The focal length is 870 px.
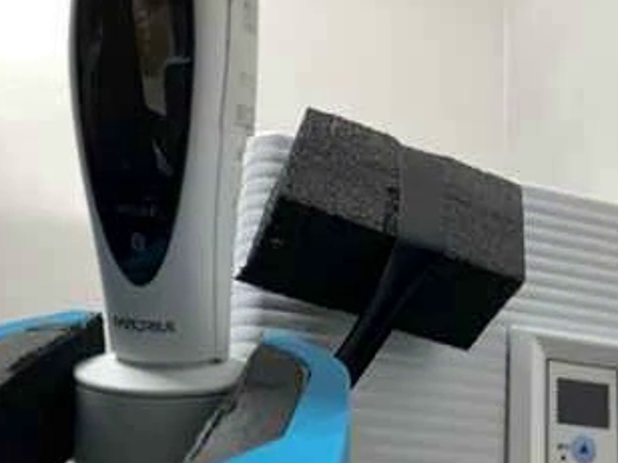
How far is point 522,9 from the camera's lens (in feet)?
4.070

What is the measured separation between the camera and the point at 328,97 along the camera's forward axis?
4.198 feet

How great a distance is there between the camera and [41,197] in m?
1.210

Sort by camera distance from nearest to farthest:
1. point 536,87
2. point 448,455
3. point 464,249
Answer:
point 464,249, point 448,455, point 536,87

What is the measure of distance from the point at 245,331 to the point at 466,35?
1047 mm

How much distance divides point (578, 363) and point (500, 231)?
10.3cm

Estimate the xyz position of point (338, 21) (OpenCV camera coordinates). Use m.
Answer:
(0.045, -0.311, 1.320)

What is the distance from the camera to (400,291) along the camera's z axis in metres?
0.329

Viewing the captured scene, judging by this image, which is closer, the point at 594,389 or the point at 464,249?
the point at 464,249

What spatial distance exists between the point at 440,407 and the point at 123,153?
0.917 ft

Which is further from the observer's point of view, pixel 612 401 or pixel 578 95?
pixel 578 95

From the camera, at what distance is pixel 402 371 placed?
0.379m

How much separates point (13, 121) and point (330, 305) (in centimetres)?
98.4

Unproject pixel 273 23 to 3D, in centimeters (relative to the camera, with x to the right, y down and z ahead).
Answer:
(-4.8, -30.2, 131.1)

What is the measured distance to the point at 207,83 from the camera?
12.3 cm

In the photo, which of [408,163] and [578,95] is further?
[578,95]

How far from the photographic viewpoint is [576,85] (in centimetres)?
97.9

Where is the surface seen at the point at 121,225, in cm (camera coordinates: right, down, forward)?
(-2.6, -0.1, 12.8)

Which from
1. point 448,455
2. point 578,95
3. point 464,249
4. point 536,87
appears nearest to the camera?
point 464,249

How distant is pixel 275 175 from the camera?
394mm

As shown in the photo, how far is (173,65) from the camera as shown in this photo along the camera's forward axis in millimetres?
122

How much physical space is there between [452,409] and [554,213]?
11.6cm

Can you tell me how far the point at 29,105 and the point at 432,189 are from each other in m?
1.005
